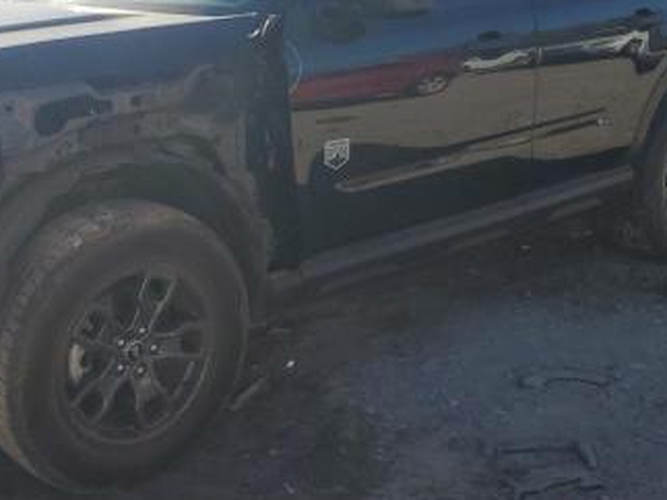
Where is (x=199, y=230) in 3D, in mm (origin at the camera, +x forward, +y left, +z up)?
(3090, 421, 61)

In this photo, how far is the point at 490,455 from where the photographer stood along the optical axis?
135 inches

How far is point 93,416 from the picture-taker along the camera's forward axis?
3.06 metres

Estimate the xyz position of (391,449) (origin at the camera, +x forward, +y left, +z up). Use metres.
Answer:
(3.45, -0.19, -0.67)

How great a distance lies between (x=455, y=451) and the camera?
3.45 meters

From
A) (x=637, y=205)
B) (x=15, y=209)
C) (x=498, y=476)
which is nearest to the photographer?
(x=15, y=209)

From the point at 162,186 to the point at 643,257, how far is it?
2983 millimetres

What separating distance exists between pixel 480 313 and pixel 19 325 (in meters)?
2.43

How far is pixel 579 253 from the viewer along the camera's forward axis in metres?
5.43

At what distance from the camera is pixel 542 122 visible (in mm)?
4309

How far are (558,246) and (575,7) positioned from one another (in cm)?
158

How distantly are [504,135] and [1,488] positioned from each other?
2367mm

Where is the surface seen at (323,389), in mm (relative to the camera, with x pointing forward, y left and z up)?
(3872, 45, -529)

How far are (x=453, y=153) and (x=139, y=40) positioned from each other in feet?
4.82

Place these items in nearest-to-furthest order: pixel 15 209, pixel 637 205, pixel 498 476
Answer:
pixel 15 209 < pixel 498 476 < pixel 637 205

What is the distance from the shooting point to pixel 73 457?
2981 millimetres

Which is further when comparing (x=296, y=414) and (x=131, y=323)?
(x=296, y=414)

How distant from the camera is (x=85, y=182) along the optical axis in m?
2.92

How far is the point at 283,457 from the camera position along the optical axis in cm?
339

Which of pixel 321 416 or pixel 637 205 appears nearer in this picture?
pixel 321 416

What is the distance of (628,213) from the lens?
5078 mm

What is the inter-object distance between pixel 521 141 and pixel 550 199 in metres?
0.37

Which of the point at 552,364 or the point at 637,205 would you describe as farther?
the point at 637,205
